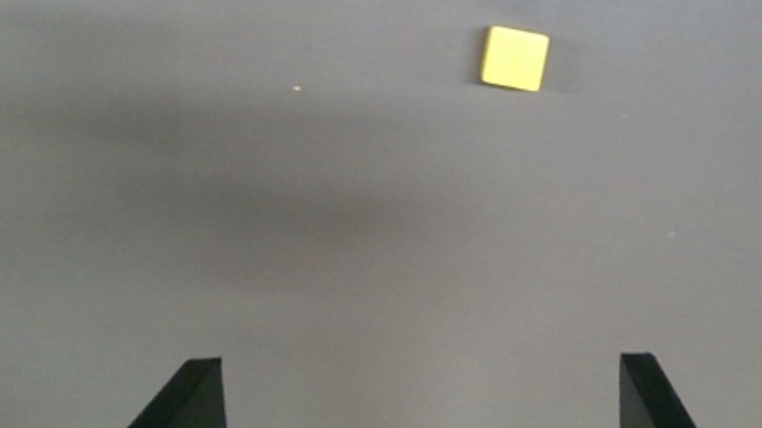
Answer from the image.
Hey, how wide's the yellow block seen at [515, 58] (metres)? 0.051 m.
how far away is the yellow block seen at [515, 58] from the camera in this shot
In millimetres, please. 586 mm.
